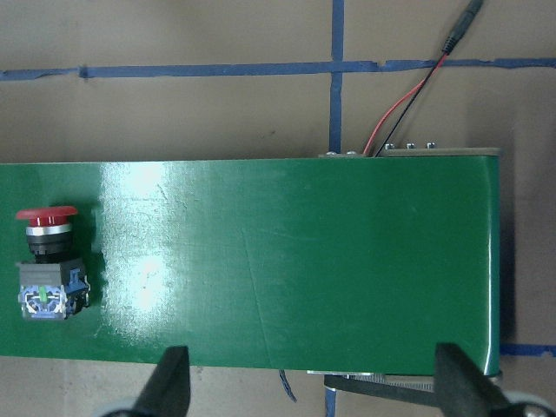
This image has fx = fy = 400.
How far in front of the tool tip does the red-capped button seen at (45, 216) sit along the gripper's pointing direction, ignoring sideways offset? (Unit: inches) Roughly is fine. 5 in from the fingertips.
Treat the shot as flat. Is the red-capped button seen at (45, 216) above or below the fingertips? The red-capped button seen at (45, 216) appears above the fingertips in the shot.
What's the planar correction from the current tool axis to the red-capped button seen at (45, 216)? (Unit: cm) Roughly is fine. You'd move 18 cm left and 4 cm up.
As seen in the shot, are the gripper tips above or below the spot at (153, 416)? In the shot, the gripper tips are above the spot at (153, 416).
